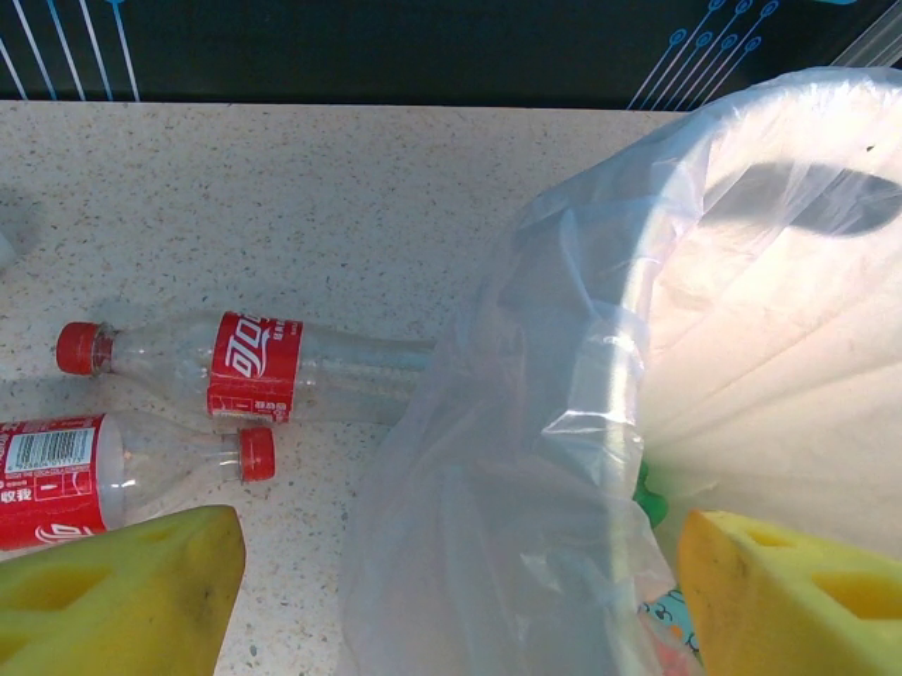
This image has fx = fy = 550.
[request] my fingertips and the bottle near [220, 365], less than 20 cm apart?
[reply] no
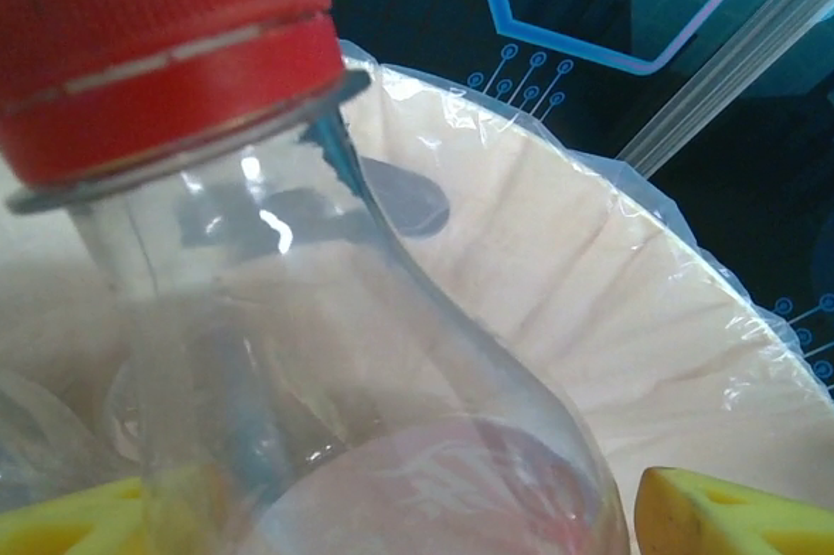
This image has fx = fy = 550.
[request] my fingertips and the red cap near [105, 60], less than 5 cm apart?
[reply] no
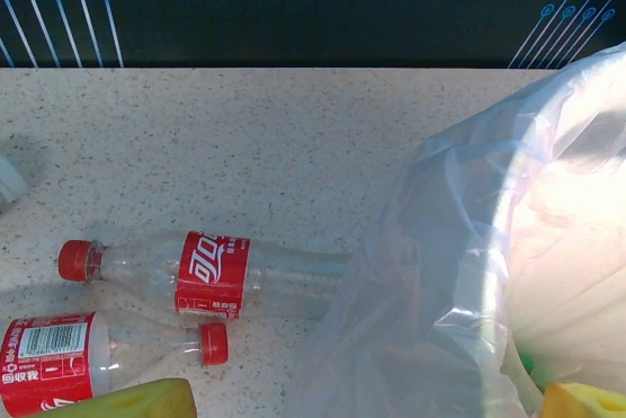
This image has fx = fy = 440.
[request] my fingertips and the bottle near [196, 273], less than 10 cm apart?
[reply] no
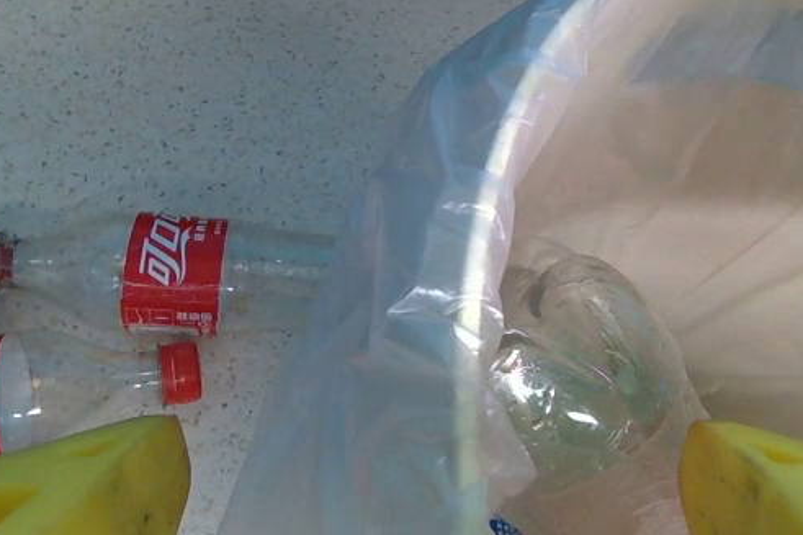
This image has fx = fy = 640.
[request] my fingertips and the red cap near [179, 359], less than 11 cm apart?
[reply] no
